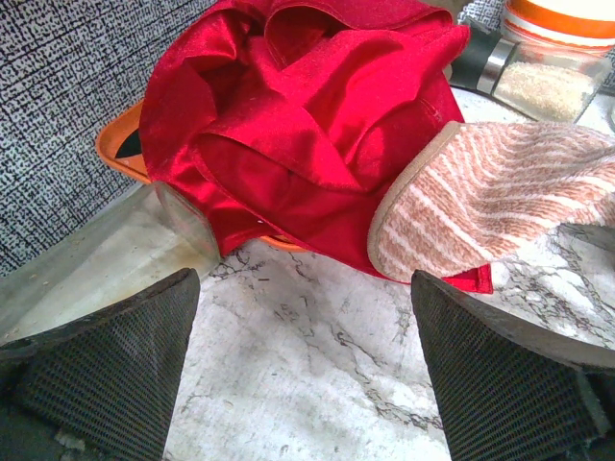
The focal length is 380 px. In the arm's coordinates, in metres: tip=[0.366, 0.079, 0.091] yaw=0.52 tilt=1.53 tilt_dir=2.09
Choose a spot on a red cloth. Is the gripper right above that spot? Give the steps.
Red cloth: at (286, 109)
Spot straight below the gripper: (291, 352)
Offset right in the image ≈ -0.006 m
Offset up in the image ≈ 0.126 m
Image right, in the arm's axes = (cos(yaw), sin(yaw)) = (cos(0.52), sin(0.52)) = (0.868, 0.497)
Image up, in the arm's axes = (-sin(yaw), cos(yaw)) = (-0.497, 0.868)
Move = offset right × image right + offset up × image up = -0.006 × (0.868, 0.497) + 0.126 × (-0.497, 0.868) = (-0.068, 0.106) m
Target = tip + move = (0.366, 0.079) + (-0.068, 0.106) = (0.298, 0.185) m
Length of the move = √((-0.068)² + 0.106²) = 0.126 m
Lined up (within 0.02 m)? 0.126 ≥ 0.02, so no
